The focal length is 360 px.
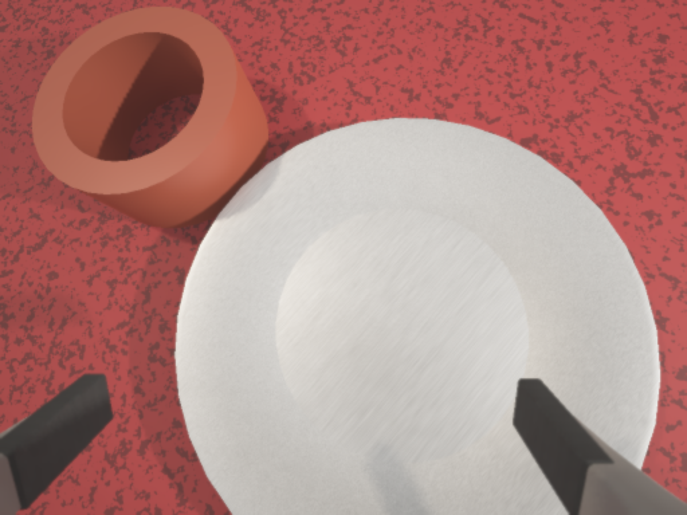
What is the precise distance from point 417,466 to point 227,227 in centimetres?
14.8

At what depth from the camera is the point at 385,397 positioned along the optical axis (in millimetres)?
171

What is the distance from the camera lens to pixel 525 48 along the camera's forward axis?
0.21 metres

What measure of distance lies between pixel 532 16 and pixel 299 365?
0.25m

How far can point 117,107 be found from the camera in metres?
0.22

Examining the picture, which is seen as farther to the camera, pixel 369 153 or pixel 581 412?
pixel 369 153

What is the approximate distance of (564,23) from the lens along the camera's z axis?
0.21m

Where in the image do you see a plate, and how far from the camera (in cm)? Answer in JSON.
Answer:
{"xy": [407, 326], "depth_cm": 17.8}

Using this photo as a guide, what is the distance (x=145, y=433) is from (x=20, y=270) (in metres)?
0.13

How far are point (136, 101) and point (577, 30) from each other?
0.27m

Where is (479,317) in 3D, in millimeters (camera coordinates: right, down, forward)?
(66, 29, 175)

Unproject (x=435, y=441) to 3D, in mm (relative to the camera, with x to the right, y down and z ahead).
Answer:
(42, 84, 164)

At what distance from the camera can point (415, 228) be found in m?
0.19

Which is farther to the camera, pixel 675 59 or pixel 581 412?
pixel 675 59

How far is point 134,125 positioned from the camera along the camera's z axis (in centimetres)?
23.2

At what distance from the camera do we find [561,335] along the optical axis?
0.16 metres

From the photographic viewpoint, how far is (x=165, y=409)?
186 millimetres

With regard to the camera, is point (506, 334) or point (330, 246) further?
point (330, 246)
